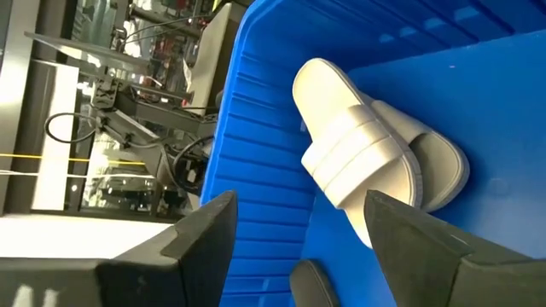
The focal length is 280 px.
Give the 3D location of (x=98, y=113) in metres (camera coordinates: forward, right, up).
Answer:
(0.514, -0.337, 0.075)

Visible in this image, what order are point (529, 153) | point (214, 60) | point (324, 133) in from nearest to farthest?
1. point (529, 153)
2. point (324, 133)
3. point (214, 60)

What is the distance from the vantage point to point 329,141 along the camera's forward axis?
1.066 ft

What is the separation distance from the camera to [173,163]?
1.525 feet

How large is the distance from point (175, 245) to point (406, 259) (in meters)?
0.063

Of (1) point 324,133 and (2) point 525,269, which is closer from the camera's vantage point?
(2) point 525,269

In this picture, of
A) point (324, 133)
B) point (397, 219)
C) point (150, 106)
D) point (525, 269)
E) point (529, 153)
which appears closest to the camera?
point (525, 269)

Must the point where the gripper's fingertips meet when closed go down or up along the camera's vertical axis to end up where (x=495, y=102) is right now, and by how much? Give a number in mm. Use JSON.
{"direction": "up", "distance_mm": 69}

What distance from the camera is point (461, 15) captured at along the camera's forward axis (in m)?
0.266

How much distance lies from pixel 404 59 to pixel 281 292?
0.445 m

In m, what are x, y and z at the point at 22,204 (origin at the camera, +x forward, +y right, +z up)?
(2.954, -2.759, -0.547)

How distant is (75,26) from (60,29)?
0.152 metres

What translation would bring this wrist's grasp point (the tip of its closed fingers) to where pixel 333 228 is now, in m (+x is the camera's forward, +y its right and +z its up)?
(0.337, 0.079, -0.102)

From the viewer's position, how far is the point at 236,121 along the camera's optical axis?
424mm

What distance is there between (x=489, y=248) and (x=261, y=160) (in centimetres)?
39.6

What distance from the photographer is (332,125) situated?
0.320 meters

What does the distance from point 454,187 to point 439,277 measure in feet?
0.810

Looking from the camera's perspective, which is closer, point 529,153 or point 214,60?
point 529,153

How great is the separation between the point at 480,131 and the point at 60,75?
12.354 feet

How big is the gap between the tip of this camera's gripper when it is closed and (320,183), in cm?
23.3

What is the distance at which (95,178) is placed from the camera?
10.732 ft

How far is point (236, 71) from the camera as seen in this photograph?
413 mm

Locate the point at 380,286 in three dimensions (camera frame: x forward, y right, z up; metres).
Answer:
(0.348, 0.130, -0.168)

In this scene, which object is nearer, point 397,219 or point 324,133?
point 397,219

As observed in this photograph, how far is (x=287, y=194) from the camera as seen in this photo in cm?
48.0

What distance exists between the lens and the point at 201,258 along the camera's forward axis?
0.070 meters

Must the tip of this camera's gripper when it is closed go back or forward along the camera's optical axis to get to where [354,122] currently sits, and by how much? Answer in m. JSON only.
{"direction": "forward", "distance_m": 0.193}
